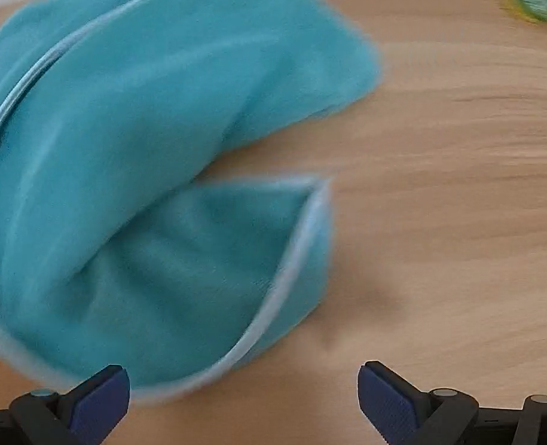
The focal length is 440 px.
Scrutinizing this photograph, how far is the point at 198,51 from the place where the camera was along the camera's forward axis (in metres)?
0.23

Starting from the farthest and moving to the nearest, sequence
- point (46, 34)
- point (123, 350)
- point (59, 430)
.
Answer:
point (46, 34) → point (123, 350) → point (59, 430)

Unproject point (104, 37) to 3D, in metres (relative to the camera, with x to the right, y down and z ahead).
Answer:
(-0.092, -0.105, 0.223)

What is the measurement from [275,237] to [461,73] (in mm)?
175

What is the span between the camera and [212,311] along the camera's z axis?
20.0cm

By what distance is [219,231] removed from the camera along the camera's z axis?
0.712 ft

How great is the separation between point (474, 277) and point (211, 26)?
20.0 centimetres

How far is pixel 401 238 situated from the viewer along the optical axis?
0.23m

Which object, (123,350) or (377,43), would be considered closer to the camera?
(123,350)

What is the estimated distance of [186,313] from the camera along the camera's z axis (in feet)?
0.65

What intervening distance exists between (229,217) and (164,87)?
0.07 metres

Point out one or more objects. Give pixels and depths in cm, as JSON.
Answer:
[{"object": "green cap", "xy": [529, 2], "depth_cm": 28.7}]

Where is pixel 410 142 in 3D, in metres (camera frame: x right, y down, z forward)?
(0.080, -0.048, 0.253)

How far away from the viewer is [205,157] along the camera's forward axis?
0.717ft

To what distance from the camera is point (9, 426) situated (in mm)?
75

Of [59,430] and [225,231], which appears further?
[225,231]

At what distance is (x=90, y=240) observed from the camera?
193 millimetres

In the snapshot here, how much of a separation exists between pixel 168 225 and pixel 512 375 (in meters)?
0.19
